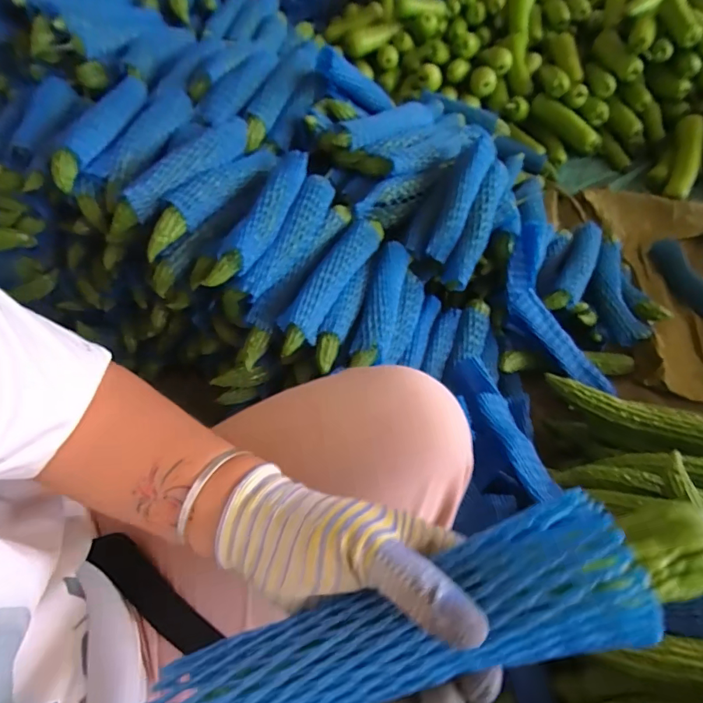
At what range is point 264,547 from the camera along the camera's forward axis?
0.233 m

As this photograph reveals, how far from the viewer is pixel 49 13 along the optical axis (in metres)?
0.749

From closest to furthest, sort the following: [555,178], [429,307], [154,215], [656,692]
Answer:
[656,692] < [154,215] < [429,307] < [555,178]

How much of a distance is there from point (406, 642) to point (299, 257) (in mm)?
546

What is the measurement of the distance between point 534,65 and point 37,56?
1.224 metres

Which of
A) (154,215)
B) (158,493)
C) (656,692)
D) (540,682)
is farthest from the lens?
(154,215)

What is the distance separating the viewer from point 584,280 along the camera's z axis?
83.0 centimetres

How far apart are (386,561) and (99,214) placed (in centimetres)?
65.8

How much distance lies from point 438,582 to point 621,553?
7.9 cm

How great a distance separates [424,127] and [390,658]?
0.837 metres

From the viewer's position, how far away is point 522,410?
0.696 metres

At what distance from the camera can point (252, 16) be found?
0.974 meters

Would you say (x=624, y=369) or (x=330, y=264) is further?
(x=624, y=369)

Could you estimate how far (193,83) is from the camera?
790 millimetres

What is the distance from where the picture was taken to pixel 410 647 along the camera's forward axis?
20.3 centimetres

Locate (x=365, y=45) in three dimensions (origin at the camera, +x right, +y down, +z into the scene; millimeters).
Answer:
(40, -897, 1303)

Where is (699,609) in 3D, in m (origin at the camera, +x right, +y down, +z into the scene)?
(0.343, 0.254, 0.437)

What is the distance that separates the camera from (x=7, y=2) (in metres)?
0.751

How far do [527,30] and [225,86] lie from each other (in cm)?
102.4

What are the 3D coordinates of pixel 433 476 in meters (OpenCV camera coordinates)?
(0.059, 0.090, 0.318)

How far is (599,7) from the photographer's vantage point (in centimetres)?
133.4

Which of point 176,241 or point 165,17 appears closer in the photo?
point 176,241

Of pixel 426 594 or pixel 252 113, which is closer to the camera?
pixel 426 594
